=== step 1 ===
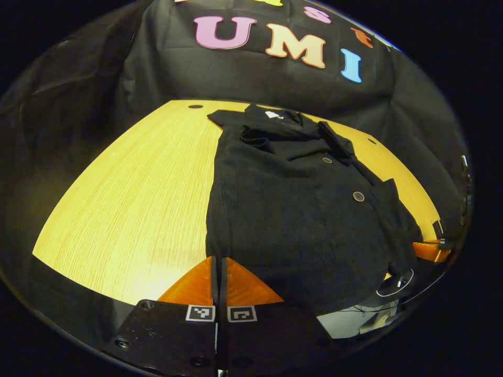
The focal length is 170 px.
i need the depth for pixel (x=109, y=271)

About 0.094 m.

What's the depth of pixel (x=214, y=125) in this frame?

Somewhere near 0.375 m.

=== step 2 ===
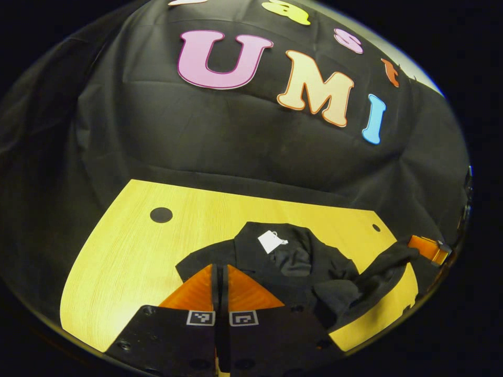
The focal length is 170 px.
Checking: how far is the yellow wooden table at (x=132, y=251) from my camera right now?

0.219 m or so.

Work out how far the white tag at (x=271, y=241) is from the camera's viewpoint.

0.341 m.

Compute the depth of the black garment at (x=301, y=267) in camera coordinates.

Looks like 0.297 m.

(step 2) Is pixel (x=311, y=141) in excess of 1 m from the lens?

no

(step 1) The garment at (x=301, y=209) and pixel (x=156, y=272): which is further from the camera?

The garment at (x=301, y=209) is farther.

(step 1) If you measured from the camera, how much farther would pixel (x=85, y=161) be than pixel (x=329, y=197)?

That's about 0.112 m.

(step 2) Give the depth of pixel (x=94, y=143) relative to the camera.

Somewhere near 0.392 m.

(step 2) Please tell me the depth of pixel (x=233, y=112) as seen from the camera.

I'd say 0.510 m.

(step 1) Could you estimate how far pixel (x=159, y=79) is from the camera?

Close to 0.596 m.

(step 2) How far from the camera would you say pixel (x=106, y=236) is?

0.215 m from the camera.

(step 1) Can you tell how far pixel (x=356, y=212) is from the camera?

Depth: 0.212 m.

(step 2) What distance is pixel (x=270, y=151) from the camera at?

Looks like 0.622 m.

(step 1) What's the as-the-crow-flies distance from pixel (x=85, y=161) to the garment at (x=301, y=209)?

Somewhere around 0.647 m.

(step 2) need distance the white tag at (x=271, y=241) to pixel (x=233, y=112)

My estimate is 0.469 m.

